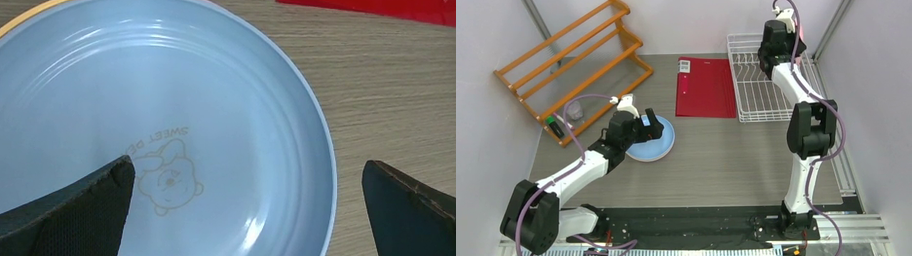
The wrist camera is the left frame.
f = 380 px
Query: my fingertips and the orange-yellow plate @ 6,36: how far apart? Roughly is fine. Write numbers in words.
Result: Five inches
Query: What distance is the light blue plate @ 93,97 from the robot's fingertips? Roughly is fine. Write numbers in words.
Result: Four inches
